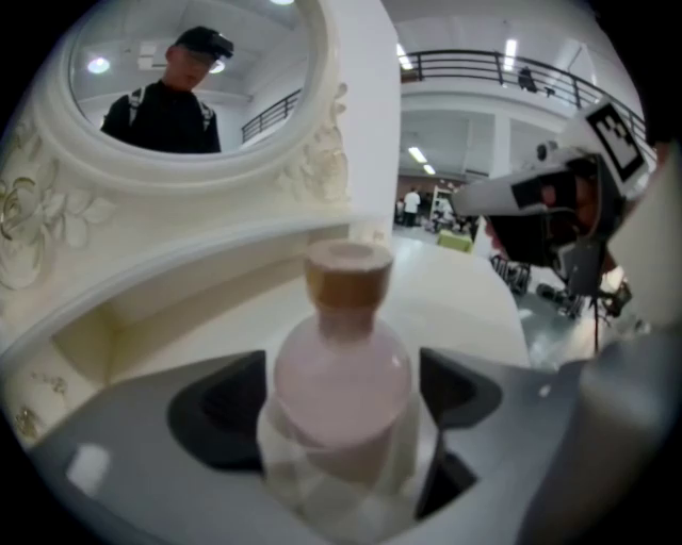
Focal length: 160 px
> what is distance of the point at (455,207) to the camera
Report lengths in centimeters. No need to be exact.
11 centimetres
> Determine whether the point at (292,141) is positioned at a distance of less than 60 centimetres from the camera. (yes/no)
Yes
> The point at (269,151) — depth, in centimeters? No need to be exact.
21 centimetres
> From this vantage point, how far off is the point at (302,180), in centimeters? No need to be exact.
29 centimetres
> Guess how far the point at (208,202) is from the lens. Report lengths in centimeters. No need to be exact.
17 centimetres
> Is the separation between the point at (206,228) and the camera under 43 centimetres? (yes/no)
Yes
